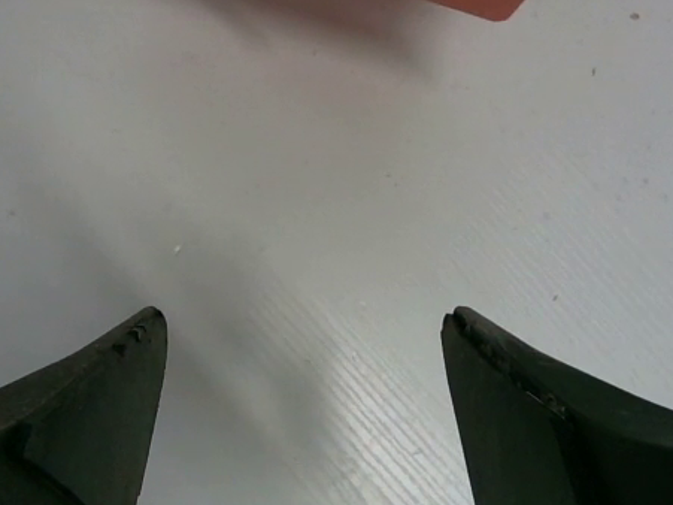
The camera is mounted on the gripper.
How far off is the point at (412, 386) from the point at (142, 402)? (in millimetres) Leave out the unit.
171
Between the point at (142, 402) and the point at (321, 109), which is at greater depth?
point at (321, 109)
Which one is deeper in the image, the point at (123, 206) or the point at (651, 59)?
point at (651, 59)
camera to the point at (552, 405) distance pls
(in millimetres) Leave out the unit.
87
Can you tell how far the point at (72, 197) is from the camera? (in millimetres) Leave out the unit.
266
